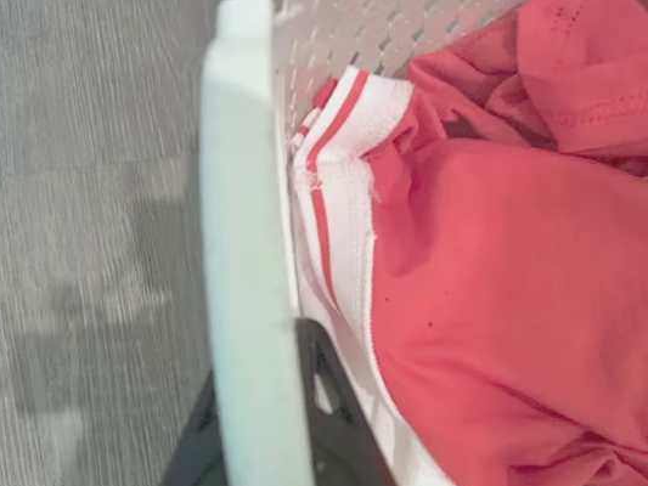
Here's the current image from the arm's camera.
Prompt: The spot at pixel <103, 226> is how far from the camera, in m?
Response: 0.346 m.

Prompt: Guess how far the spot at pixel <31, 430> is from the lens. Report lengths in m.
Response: 0.332 m.

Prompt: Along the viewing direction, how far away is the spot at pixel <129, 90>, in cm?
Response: 35.4 cm.

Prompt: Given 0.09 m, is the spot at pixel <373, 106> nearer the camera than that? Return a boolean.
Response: False

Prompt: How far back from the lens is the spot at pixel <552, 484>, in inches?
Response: 7.3 in.

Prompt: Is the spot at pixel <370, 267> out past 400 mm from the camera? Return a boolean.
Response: False

